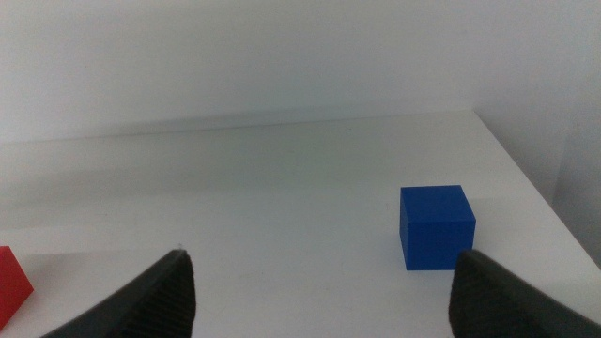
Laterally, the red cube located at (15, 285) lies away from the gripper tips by 23.8 cm left.
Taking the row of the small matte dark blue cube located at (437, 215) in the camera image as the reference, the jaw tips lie below it.
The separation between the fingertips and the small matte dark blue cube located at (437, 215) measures 23.4 cm.
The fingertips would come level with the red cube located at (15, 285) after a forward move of 18.9 cm.
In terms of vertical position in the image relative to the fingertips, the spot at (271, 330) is further down.
